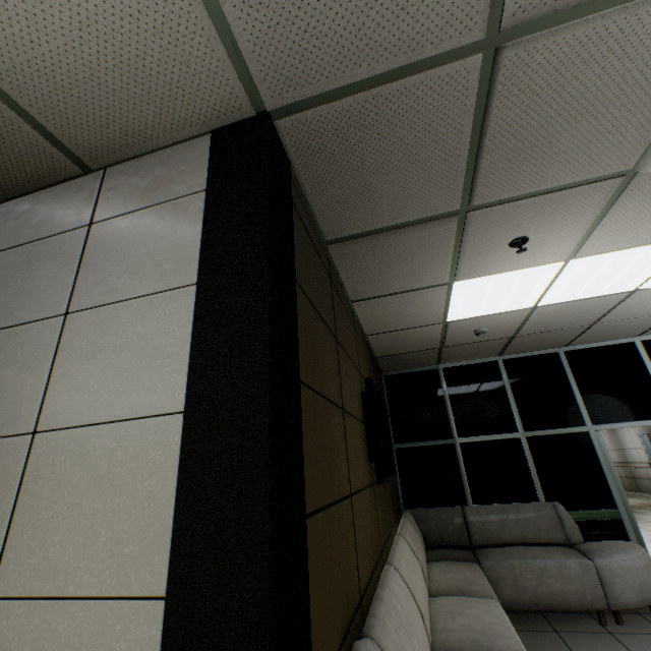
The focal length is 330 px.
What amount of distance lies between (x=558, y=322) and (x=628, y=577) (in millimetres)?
2916

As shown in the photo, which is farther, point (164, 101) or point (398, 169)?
point (398, 169)

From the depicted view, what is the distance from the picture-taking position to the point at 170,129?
5.11 feet

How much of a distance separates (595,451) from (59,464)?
6218mm

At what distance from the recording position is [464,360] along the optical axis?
5633 millimetres

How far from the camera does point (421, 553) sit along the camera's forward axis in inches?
139

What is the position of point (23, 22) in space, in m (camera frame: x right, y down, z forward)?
(-1.08, -1.08, 1.17)

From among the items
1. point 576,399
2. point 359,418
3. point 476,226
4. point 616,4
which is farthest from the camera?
point 576,399

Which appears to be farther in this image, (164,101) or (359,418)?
(359,418)

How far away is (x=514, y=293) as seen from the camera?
342 cm

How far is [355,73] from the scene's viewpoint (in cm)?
140

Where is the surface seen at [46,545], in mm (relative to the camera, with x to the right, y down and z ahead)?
(-873, 688, 1018)

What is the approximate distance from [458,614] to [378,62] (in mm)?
3631

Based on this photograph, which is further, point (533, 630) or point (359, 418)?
point (533, 630)

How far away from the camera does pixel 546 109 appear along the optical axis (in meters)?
1.60

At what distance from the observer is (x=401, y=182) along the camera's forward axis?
1.96 meters

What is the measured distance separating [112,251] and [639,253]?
401cm

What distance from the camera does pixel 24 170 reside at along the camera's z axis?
5.57 ft

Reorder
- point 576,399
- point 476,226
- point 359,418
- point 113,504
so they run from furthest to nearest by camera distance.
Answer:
point 576,399
point 359,418
point 476,226
point 113,504

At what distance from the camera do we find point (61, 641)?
0.90 meters

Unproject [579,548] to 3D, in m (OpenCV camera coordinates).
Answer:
(3.15, 2.77, 4.04)

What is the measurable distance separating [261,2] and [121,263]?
1.14m

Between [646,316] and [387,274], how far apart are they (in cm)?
404
